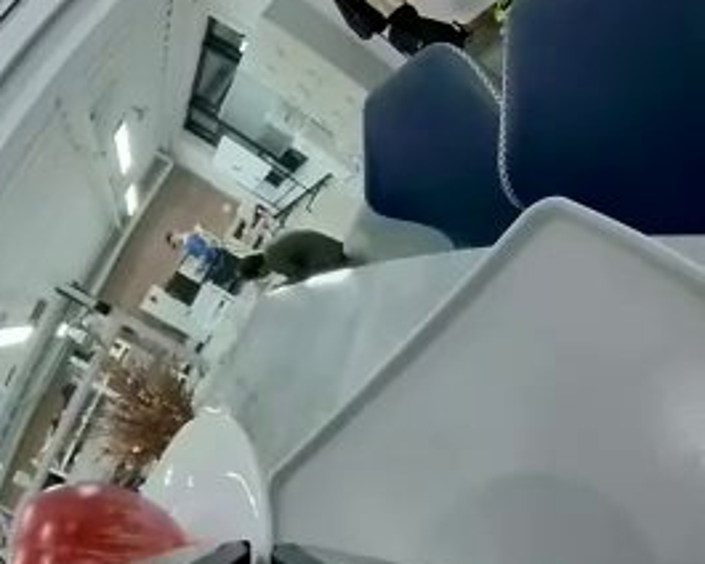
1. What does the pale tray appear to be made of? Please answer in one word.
Plastic
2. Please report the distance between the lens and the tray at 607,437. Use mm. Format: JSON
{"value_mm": 184}
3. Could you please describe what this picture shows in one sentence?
A tilted view of a bright indoor workspace shows a pale tray on a light tabletop, with a shiny red object, blue chairs and people in the background.
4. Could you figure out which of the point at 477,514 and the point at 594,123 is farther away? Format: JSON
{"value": "point at 594,123"}
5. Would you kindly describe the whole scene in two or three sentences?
The camera is tilted over a light-coloured table holding a large pale tray, with a glossy white object and a shiny red rounded object near the lower left. Dark blue chairs stand beyond the table. In the background is a bright room with ceiling lights, desks, dried brown plants and someone in a blue top.
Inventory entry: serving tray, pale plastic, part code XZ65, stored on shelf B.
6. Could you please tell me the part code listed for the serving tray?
The part code is XZ65.
